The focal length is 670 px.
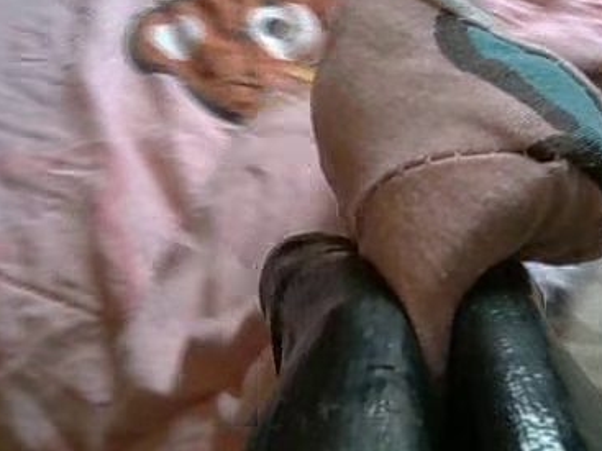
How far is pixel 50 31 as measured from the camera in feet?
1.67

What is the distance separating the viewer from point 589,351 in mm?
311

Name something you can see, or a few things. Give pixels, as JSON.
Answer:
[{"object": "blanket", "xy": [192, 202]}]

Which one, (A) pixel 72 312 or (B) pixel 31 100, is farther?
(B) pixel 31 100

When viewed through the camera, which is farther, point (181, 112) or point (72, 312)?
point (181, 112)

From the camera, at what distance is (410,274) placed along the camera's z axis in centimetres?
6.5

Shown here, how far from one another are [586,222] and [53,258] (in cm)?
35.8

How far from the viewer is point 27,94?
18.62 inches

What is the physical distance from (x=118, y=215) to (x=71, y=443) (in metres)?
0.12

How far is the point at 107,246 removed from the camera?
371mm

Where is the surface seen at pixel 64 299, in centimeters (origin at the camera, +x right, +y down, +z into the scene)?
(-12.6, 4.0, 37.1)

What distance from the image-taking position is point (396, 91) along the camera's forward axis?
0.09 metres

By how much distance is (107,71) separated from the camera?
47.5 centimetres

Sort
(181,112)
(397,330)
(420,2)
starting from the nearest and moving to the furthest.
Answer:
(397,330), (420,2), (181,112)

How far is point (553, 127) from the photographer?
69mm

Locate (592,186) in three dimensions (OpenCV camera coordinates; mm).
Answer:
(32, -4, 69)
